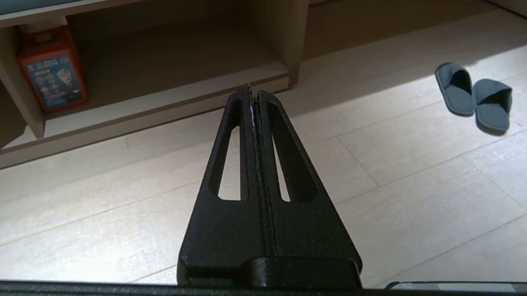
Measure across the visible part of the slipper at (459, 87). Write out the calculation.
True size ≈ 9.9 cm
Edges: (442, 94), (471, 84)
Size in pixels = √((471 - 442)² + (94 - 84)²) = 31 px
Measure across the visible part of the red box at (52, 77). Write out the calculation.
True size ≈ 23.3 cm
Edges: (41, 31), (61, 109)
Size in pixels = √((61 - 41)² + (109 - 31)²) = 81 px
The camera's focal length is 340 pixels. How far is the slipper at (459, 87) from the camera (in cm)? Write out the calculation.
Distance from the camera = focal length · true size / size in pixels = 340 · 9.9 / 31 = 108.6 cm
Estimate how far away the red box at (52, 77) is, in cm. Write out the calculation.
Distance from the camera = focal length · true size / size in pixels = 340 · 23.3 / 81 = 97.8 cm
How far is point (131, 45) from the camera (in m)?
1.272
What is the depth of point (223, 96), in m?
1.069
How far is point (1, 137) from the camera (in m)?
0.945
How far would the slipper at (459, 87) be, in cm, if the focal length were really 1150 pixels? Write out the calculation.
Distance from the camera = focal length · true size / size in pixels = 1150 · 9.9 / 31 = 367.3 cm
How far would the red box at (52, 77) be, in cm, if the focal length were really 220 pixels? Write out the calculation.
Distance from the camera = focal length · true size / size in pixels = 220 · 23.3 / 81 = 63.3 cm
